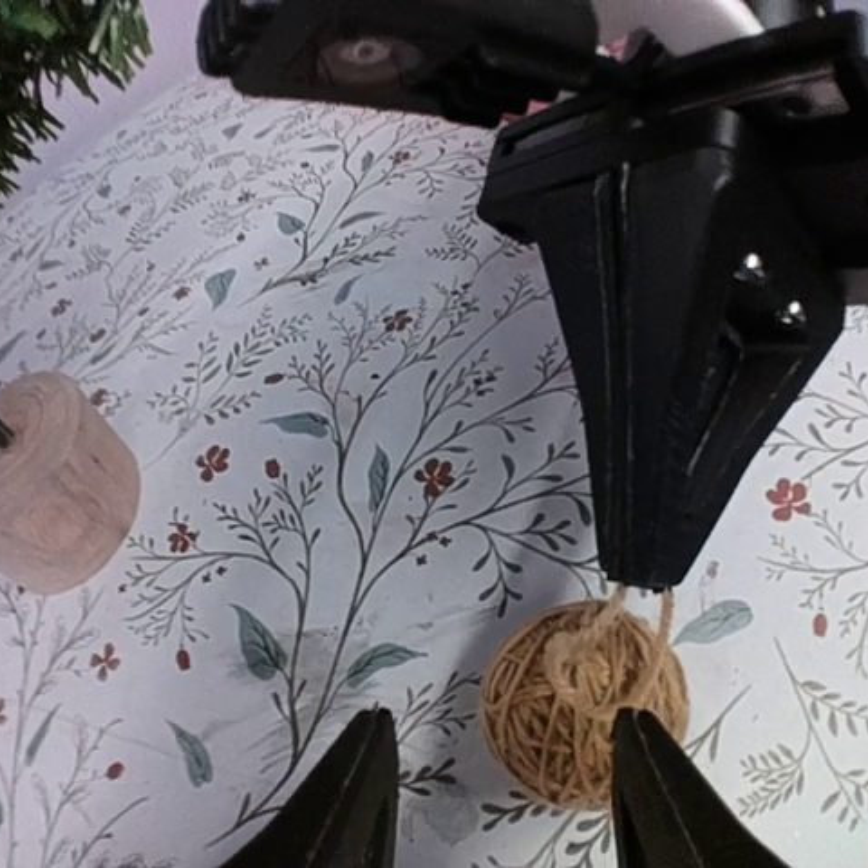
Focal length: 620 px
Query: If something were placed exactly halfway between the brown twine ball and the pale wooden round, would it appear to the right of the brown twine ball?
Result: no
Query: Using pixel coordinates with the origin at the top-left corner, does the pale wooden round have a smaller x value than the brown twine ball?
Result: yes
